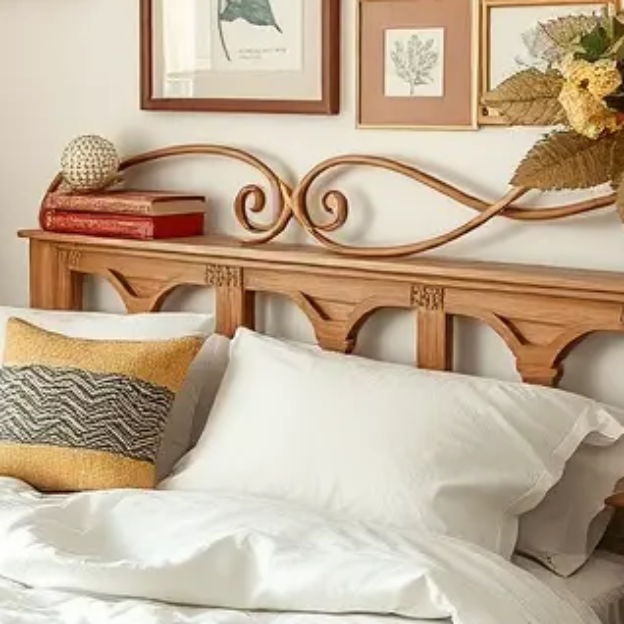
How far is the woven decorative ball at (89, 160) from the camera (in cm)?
381.4
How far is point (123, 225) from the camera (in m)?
3.746
